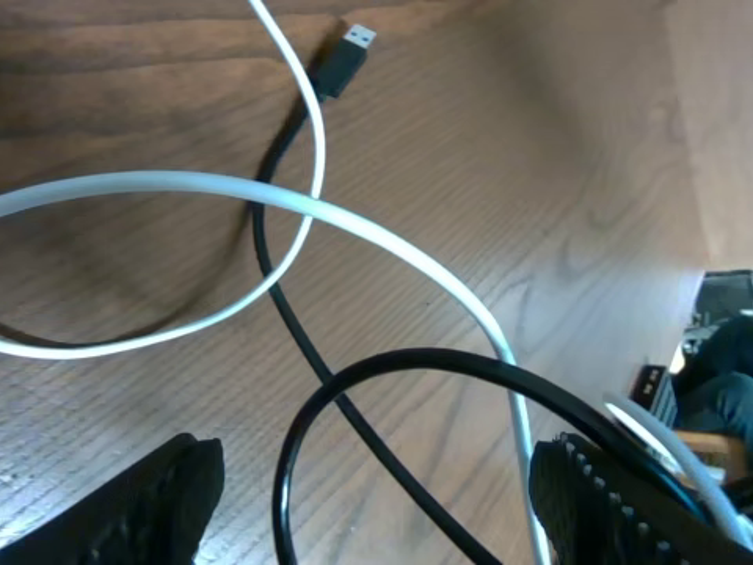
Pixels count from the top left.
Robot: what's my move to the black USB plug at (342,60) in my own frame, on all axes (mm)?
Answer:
17 mm to the left / 61 mm up / 185 mm forward
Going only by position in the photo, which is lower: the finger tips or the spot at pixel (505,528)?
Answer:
the spot at pixel (505,528)
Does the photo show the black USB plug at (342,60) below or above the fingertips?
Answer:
above
